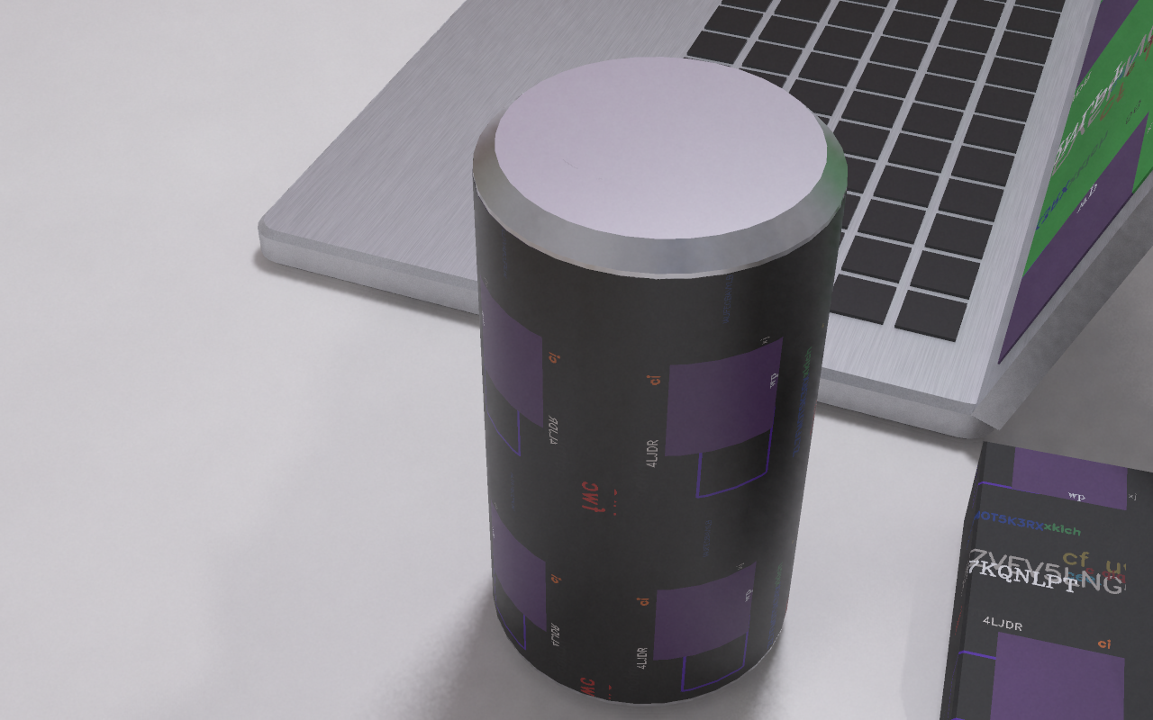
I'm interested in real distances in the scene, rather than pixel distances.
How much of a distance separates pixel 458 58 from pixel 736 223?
27.6cm

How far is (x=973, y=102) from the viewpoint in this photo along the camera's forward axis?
19.22 inches

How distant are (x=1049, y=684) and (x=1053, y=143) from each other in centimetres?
22.1

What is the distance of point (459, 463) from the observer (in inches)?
15.04

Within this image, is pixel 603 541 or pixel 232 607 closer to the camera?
pixel 603 541

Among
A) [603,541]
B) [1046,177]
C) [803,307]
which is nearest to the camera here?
[803,307]

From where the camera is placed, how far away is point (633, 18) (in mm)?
529

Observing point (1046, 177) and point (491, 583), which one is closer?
point (491, 583)

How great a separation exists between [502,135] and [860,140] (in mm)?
224

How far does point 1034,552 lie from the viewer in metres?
0.32

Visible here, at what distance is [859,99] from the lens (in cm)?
48.7

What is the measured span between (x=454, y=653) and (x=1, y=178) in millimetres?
237

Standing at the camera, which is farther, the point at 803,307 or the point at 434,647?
the point at 434,647

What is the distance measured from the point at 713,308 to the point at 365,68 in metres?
0.30

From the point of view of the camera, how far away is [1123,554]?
0.32m

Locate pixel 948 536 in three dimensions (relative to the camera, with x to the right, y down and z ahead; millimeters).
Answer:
(88, 42, 364)

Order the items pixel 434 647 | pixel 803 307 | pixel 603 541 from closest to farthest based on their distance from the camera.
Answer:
pixel 803 307 → pixel 603 541 → pixel 434 647

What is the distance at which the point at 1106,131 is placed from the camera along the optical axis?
39.8 cm

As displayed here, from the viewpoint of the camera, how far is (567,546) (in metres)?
0.30

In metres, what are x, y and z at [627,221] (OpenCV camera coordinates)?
(0.008, -0.023, 0.251)

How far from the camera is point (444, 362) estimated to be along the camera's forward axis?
1.347ft

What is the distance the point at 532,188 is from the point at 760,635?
0.12 metres

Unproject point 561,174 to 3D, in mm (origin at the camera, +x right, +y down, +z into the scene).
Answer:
(-3, -32, 262)
